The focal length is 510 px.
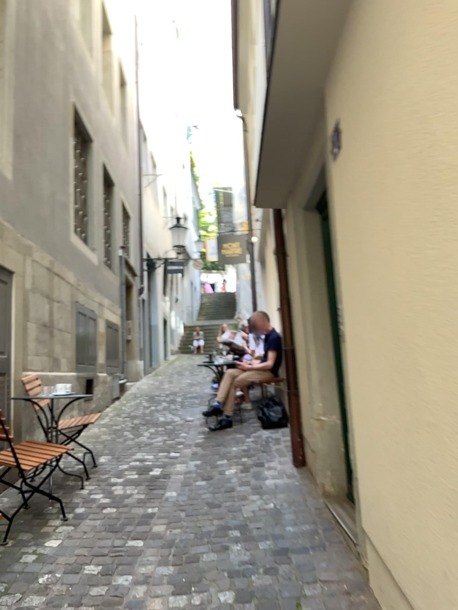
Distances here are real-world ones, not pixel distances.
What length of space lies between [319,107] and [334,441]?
210 centimetres

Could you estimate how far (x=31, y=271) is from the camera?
4.75 m

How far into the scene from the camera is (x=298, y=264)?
3984 mm

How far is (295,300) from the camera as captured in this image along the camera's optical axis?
4.01 m

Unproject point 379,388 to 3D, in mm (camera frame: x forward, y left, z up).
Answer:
(1958, -569, -325)

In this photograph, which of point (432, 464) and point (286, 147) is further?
point (286, 147)

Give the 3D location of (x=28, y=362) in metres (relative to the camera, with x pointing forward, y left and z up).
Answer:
(4.65, 1.82, -0.53)

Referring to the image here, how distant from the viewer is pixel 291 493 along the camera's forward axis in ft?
12.0

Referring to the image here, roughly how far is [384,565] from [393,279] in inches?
46.1

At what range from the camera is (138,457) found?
15.9 ft

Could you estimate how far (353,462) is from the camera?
2.54 metres

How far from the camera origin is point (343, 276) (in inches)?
97.2

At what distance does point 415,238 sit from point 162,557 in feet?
7.31

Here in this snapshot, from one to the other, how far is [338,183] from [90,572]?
2.34 m

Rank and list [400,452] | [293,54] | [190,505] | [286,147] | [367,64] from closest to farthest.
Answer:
[400,452] < [367,64] < [293,54] < [286,147] < [190,505]

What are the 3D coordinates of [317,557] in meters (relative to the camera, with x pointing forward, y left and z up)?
(2.67, -0.45, -1.32)

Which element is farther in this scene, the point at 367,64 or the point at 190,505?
the point at 190,505

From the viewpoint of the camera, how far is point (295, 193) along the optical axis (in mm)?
4105

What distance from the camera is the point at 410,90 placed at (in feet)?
4.85

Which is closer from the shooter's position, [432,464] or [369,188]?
[432,464]

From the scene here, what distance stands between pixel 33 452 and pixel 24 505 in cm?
53

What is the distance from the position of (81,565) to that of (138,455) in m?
2.19

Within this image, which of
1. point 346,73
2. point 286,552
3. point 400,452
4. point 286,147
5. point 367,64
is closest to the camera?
point 400,452
